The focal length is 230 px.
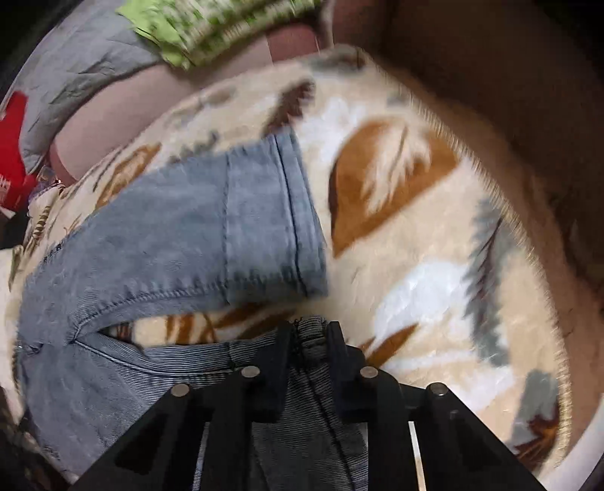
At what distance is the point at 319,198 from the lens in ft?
0.560

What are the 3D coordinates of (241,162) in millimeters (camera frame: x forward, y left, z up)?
(195, 60, 96)

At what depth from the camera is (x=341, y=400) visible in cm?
6.8

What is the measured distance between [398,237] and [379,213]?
0.072 feet

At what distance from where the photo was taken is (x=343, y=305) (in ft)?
0.446

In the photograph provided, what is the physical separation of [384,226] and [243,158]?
0.472ft

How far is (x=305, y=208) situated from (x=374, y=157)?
0.076m

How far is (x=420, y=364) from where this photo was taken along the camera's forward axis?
111 mm

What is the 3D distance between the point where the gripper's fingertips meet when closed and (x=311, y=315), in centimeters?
0.9

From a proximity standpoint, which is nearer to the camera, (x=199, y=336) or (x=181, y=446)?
(x=181, y=446)

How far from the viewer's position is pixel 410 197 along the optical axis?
147 millimetres

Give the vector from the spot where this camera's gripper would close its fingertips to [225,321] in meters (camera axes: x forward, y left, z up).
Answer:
(0.010, 0.053, 0.001)

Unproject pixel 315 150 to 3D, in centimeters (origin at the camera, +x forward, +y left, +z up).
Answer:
(19.4, -0.9, 10.6)

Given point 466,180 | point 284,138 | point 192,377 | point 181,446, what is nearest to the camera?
point 181,446

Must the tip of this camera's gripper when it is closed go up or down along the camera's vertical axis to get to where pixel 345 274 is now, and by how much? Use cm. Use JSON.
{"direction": "up", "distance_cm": 3.1}

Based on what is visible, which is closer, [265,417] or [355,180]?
[265,417]

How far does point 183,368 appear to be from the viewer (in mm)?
119

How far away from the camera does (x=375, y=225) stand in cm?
15.1

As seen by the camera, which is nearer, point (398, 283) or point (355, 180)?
point (398, 283)

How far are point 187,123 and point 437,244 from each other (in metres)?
0.366

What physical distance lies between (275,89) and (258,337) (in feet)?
1.081

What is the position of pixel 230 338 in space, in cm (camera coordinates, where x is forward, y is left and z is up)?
(13.5, 4.7, -4.6)

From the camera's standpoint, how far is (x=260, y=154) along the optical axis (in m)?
0.194

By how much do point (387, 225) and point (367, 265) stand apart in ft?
0.105

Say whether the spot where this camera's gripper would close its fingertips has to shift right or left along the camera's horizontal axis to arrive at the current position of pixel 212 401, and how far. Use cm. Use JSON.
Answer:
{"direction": "left", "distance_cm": 3.3}

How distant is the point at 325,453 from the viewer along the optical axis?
93mm

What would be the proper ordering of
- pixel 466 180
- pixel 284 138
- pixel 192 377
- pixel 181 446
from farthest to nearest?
1. pixel 284 138
2. pixel 466 180
3. pixel 192 377
4. pixel 181 446
